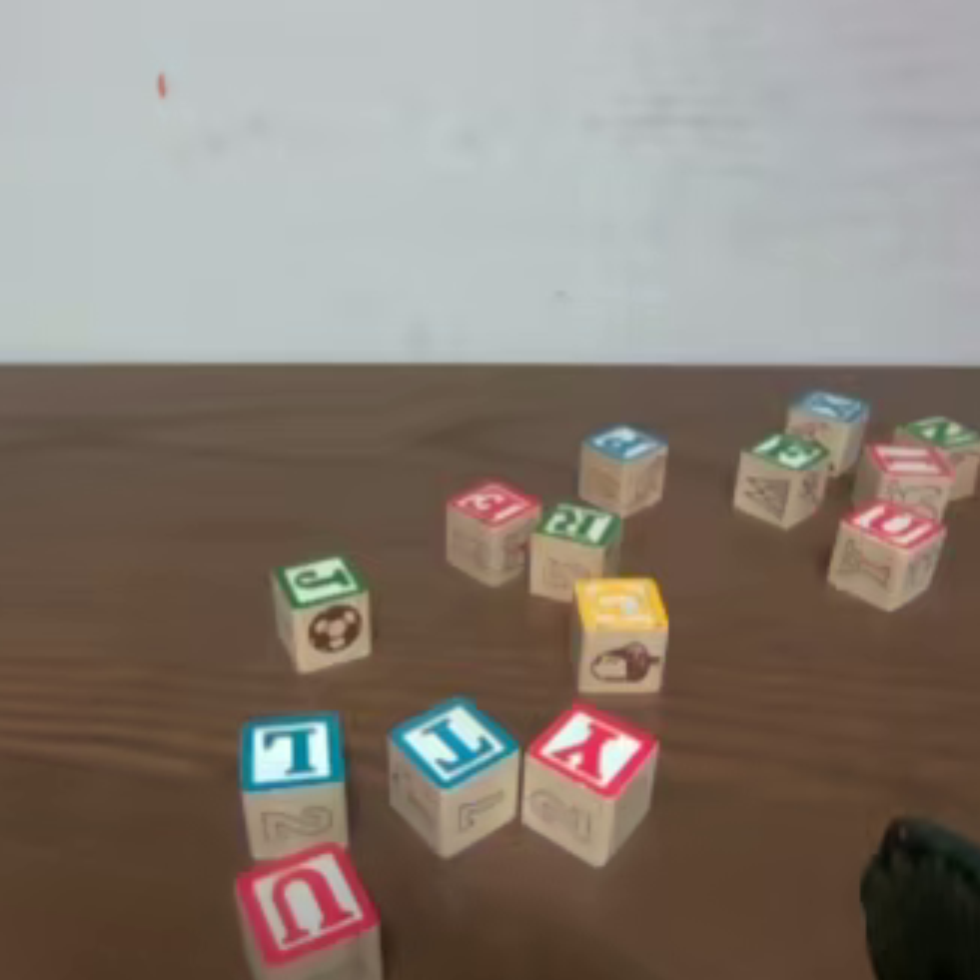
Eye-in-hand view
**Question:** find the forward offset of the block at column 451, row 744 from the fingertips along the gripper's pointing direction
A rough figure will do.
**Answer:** ~17 cm

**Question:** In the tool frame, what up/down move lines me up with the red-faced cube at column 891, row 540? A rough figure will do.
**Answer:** 10 cm down

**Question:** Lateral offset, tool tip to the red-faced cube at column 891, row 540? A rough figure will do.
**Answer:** 20 cm right

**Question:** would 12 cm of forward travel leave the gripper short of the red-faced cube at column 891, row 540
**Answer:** yes

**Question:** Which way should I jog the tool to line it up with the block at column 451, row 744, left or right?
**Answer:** right

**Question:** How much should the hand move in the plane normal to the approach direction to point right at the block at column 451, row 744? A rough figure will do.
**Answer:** 2 cm right and 12 cm down

